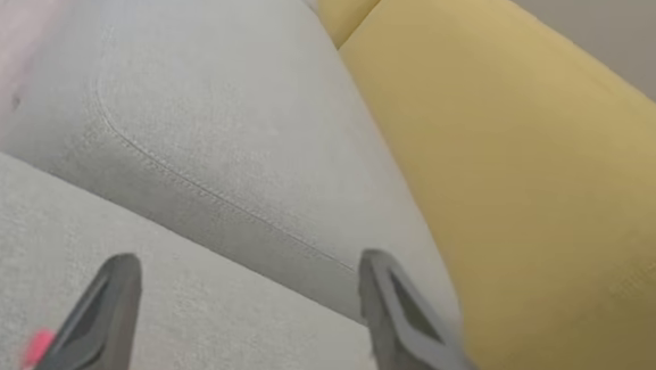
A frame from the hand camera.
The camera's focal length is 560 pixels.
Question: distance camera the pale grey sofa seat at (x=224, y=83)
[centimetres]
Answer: 63.0

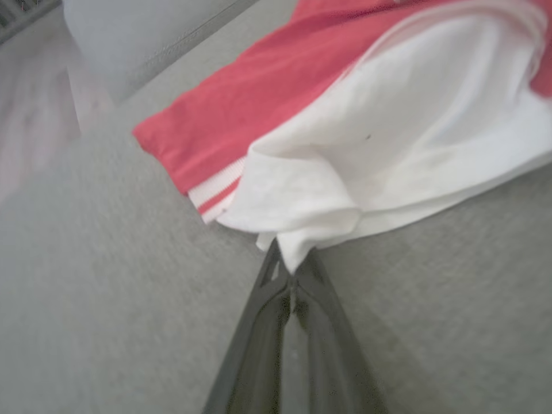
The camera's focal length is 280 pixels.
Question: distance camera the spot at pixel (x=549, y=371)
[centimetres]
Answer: 6.5

